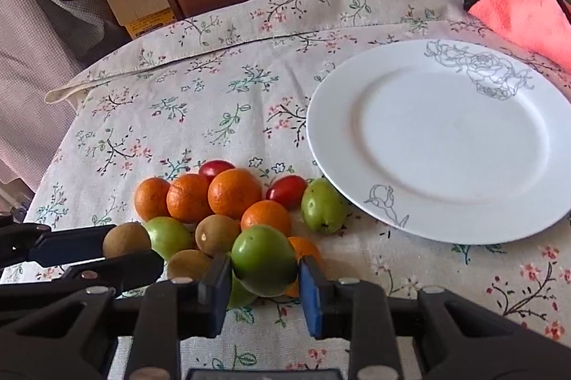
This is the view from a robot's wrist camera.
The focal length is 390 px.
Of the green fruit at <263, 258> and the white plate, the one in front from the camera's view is the green fruit.
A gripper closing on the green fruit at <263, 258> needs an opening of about 1.0 inches.
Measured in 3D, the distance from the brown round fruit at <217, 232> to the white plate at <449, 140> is 6.4 inches.
